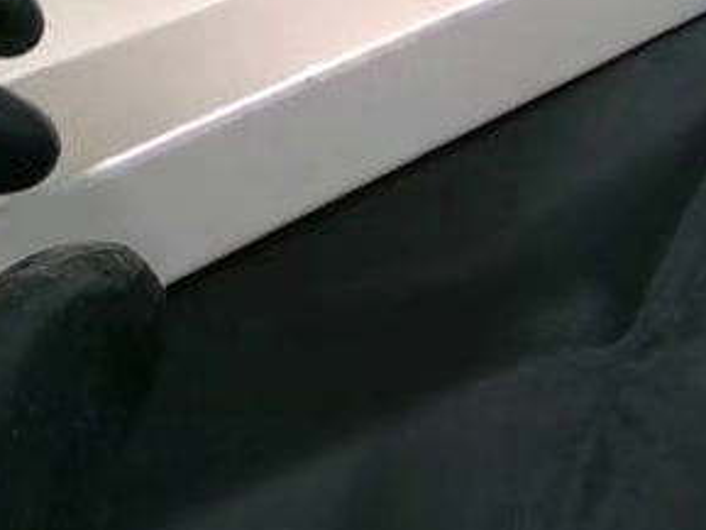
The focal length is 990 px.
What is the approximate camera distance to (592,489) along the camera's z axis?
166mm

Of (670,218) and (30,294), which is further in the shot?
(670,218)

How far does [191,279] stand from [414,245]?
0.162 feet

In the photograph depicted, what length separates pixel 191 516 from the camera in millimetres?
174

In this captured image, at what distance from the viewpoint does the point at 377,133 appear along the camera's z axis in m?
0.22

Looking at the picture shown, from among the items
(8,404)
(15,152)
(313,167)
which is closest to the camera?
(8,404)

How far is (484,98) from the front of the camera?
237 mm

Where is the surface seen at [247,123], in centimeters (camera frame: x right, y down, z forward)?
(-2.1, -2.9, 20.0)

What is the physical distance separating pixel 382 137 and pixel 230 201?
0.04m

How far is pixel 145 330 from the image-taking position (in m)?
0.09

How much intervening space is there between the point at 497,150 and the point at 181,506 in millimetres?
112

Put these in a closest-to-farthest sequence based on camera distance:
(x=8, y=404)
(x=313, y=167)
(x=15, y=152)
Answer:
(x=8, y=404) < (x=15, y=152) < (x=313, y=167)

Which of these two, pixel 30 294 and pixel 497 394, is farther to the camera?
pixel 497 394

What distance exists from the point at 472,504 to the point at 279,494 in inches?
1.31

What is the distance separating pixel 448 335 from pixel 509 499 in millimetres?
39

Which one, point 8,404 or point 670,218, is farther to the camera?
point 670,218

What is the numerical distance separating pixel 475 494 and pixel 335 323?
1.95 inches

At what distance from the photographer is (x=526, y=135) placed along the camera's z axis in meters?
0.24

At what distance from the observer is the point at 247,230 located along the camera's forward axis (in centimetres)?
21.8

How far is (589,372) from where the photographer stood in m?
0.18

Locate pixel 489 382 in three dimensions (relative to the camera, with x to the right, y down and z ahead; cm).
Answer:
(2.5, 2.2, 18.7)

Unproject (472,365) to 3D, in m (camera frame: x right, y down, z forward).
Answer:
(0.023, 0.019, 0.190)

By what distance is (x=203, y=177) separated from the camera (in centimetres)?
20.2
